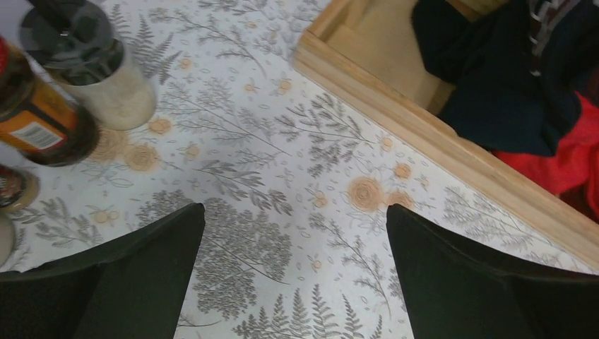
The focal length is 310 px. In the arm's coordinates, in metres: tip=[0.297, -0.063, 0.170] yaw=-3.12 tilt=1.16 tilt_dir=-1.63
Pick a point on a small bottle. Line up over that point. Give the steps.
Small bottle: pixel (19, 183)
Where the gripper would land: (269, 237)
Gap right in the picture: about -0.221 m
Gap up in the picture: about 0.040 m
Picture right, in the arm's axes = (cos(yaw), sin(yaw)) = (cos(-3.12), sin(-3.12)) = (-1.000, -0.022)
Picture up, in the arm's axes = (-sin(yaw), cos(yaw)) = (0.022, -1.000)
Move = gap right * picture right + gap up * picture up = -0.221 * (-1.000, -0.022) + 0.040 * (0.022, -1.000) = (0.222, -0.035) m
Goal = tip + move = (0.297, -0.063) + (0.222, -0.035) = (0.519, -0.098) m
Length of the move = sqrt(0.222^2 + (-0.035)^2) = 0.225 m
Lined up already (within 0.02 m)? 0.225 >= 0.02, so no
